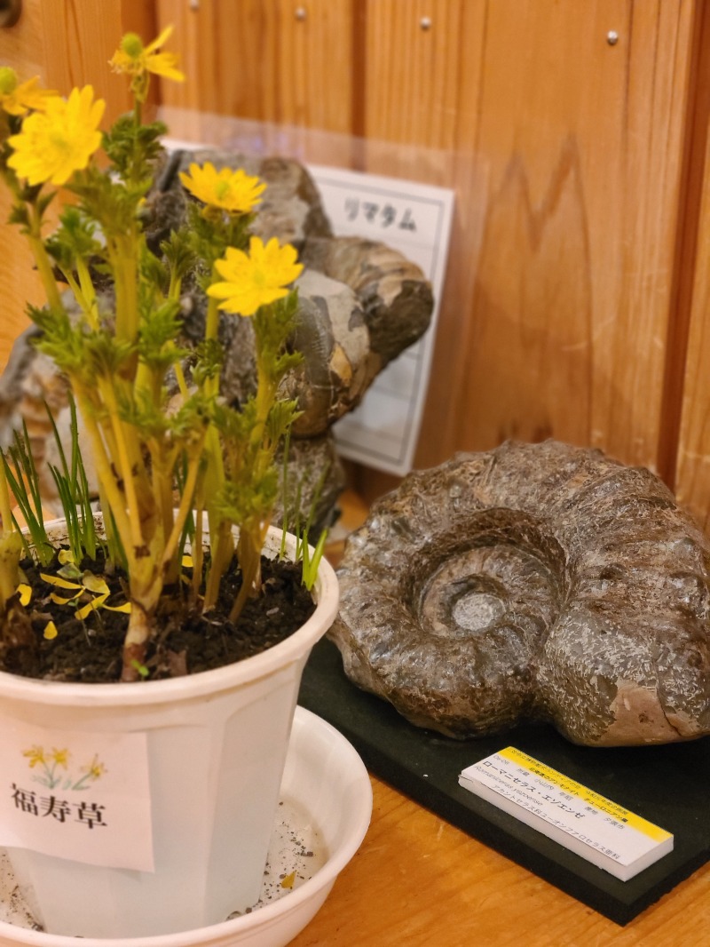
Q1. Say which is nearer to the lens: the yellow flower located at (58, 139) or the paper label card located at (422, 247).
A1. the yellow flower

